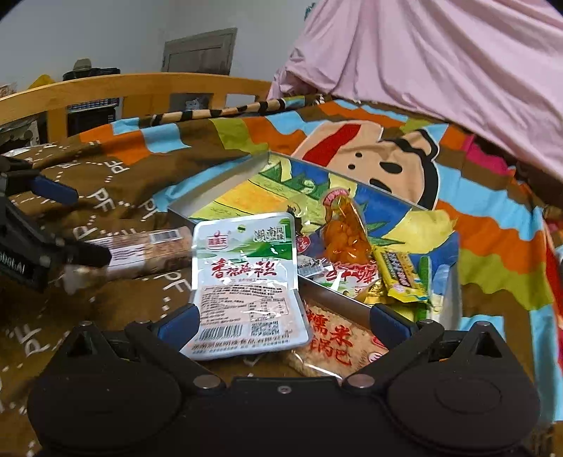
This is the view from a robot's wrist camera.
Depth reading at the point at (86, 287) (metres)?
0.178 meters
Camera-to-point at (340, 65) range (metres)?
0.737 meters
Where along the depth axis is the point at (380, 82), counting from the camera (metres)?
0.668 meters
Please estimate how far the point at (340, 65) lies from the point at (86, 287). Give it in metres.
0.928 meters
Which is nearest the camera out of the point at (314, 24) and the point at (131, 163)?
the point at (131, 163)
